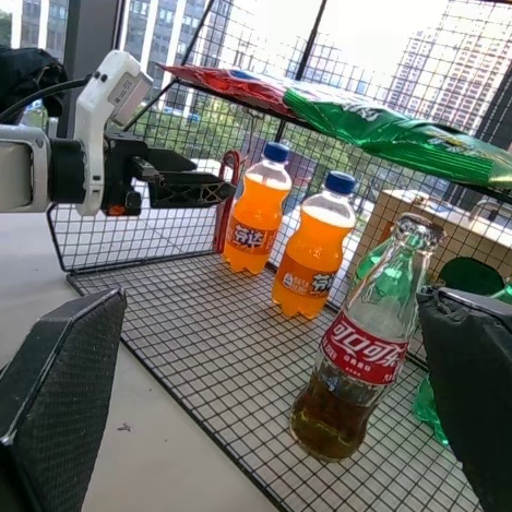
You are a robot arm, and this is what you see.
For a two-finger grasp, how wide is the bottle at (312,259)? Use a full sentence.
Side to side, the width of the bottle at (312,259) is about 5.4 cm.
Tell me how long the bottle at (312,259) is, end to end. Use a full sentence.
Measured along its longest side, the bottle at (312,259) is about 15.7 cm.
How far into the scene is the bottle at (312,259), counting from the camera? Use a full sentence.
The photo places the bottle at (312,259) at a depth of 43.7 cm.
